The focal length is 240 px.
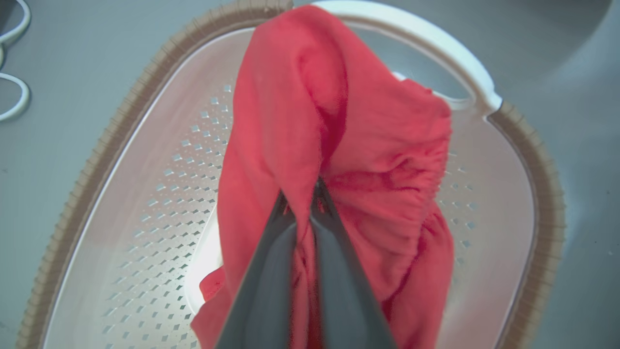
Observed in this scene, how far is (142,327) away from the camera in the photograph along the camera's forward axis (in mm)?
205

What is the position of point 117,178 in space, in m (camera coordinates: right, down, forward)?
(-0.126, 0.008, 0.150)

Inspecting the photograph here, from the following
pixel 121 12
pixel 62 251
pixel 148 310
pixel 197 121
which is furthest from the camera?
pixel 121 12

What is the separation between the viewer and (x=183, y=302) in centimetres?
25.2

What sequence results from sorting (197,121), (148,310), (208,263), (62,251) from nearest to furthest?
(62,251), (197,121), (148,310), (208,263)

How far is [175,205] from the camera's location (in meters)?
0.217

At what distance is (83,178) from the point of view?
13.1cm

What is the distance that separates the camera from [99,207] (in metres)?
0.147

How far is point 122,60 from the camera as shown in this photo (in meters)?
0.301

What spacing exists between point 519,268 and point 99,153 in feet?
0.774

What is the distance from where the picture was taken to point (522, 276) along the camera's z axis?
11.2 centimetres

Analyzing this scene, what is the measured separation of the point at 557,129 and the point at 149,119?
420 millimetres

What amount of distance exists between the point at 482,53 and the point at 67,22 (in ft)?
1.829

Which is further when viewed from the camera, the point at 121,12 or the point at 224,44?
the point at 121,12

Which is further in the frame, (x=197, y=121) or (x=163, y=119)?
(x=197, y=121)

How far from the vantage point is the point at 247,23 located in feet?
0.442

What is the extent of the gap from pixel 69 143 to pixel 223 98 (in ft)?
0.885

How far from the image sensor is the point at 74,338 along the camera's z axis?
5.99 inches

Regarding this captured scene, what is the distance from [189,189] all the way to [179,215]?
0.029 m

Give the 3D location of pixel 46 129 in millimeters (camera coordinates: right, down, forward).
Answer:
(-355, -50, 299)

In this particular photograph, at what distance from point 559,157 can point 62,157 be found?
62.3 cm

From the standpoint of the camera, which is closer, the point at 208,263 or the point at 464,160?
the point at 464,160

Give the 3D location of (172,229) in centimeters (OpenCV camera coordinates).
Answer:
(-13.3, 6.1, 22.5)
